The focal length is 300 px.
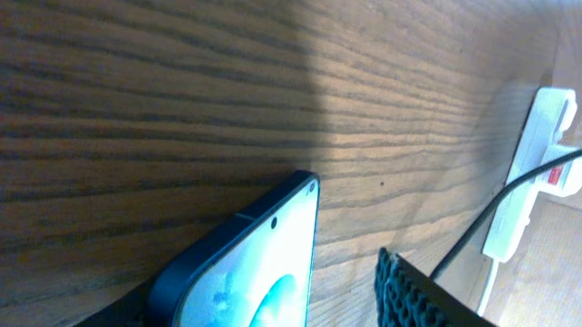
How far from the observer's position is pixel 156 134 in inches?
3.02

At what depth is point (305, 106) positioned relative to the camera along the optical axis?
0.107 meters

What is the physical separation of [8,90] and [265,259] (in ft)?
0.244

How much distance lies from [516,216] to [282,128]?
1.166 feet

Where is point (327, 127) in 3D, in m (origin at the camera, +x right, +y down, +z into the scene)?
(0.014, -0.014, 0.118)

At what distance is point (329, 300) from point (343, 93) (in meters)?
0.110

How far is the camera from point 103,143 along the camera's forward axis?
0.227 ft

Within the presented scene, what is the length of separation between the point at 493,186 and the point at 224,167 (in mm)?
327

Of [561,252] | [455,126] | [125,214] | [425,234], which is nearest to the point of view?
[125,214]

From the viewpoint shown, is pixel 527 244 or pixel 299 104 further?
pixel 527 244

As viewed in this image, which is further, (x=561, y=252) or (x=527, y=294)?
(x=527, y=294)

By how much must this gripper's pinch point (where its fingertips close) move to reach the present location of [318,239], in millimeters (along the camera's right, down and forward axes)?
(13, 1, 41)

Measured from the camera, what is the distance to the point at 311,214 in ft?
0.372

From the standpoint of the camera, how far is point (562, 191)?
0.293m

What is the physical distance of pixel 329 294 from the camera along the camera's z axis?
15.8cm

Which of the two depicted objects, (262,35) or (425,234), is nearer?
(262,35)

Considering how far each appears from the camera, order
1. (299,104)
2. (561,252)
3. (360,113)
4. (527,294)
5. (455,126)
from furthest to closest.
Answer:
(527,294) → (561,252) → (455,126) → (360,113) → (299,104)

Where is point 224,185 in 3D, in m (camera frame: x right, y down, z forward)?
(-0.022, 0.007, 0.095)

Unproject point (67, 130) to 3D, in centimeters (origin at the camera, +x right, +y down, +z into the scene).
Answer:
(-4.9, -0.7, 6.4)

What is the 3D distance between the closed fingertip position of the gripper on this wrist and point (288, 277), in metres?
0.014

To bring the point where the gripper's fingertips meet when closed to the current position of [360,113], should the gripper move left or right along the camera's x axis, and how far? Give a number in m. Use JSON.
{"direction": "right", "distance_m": 0.030}

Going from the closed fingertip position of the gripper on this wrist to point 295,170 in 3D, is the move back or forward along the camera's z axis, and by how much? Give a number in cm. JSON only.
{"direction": "forward", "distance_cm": 1.8}

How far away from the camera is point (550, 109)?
30.4 centimetres

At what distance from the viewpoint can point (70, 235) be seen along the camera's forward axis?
2.76 inches

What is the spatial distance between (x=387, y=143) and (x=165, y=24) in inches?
4.55

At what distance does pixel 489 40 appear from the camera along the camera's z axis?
0.198 m

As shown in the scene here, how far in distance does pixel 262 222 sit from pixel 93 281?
0.154 feet
